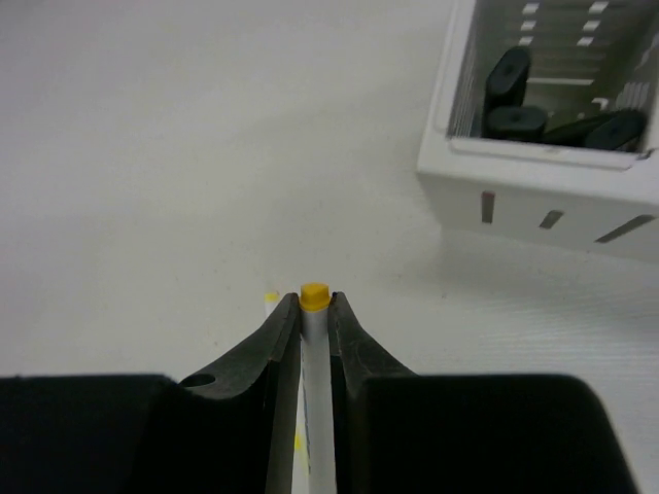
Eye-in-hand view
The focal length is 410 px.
Measured from the camera, point x=79, y=283 sits behind point x=534, y=81 by 180 mm.
In terms of distance to the camera, between point x=405, y=339 and point x=29, y=202 the larger belongs to point x=29, y=202.
Looking at point x=124, y=167 and point x=469, y=212, what sits nearer the lens is point x=469, y=212.
Seen from the camera, point x=579, y=462 lies at a depth of 30 mm.
